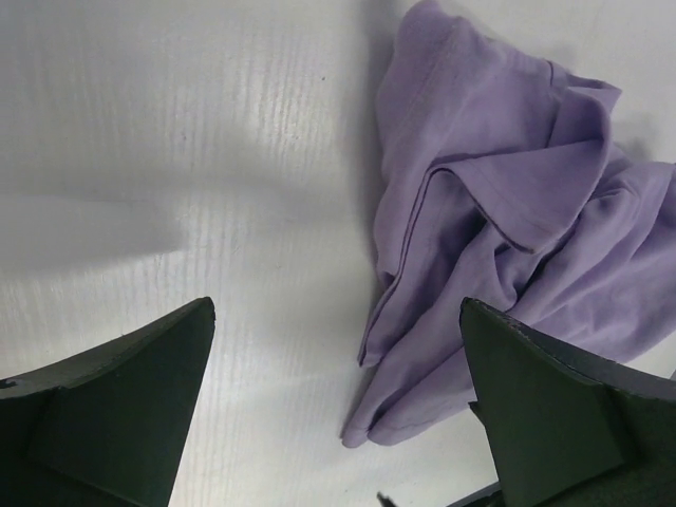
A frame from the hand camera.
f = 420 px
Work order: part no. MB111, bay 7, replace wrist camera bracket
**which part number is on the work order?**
MB111

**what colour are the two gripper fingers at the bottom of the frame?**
They're a very dark grey, close to black.

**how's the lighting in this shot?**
Dim, with soft shadows on the surface

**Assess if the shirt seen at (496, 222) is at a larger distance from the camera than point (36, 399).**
yep

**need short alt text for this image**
Gripper above crumpled purple fabric on a table

